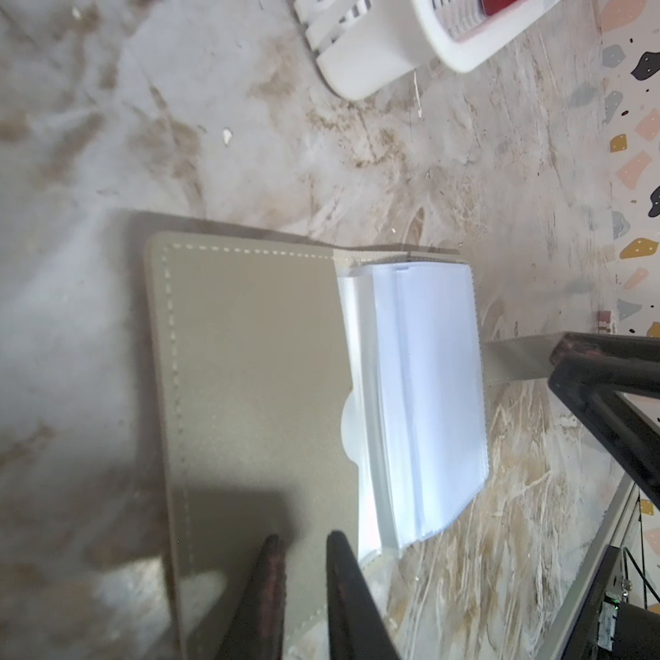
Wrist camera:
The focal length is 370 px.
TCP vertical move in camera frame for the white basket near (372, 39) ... up
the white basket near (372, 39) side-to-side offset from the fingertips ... right 1.8 cm
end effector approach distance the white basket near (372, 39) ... 6.2 cm
